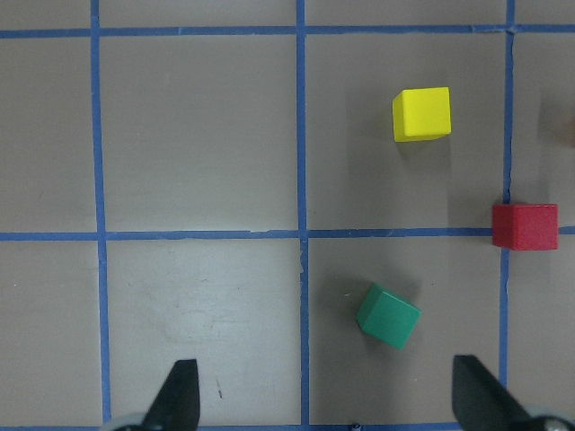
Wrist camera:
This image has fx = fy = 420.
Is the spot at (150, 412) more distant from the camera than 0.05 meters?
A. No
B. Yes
B. Yes

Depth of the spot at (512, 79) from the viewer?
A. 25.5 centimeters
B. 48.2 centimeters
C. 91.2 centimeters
B. 48.2 centimeters

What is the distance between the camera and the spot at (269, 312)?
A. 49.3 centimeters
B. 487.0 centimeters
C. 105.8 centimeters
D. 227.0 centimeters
A. 49.3 centimeters

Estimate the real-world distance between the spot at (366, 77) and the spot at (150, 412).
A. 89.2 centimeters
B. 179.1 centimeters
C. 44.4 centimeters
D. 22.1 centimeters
C. 44.4 centimeters

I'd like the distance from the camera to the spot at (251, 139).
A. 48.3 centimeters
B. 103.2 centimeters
A. 48.3 centimeters

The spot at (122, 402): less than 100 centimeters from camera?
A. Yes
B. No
A. Yes

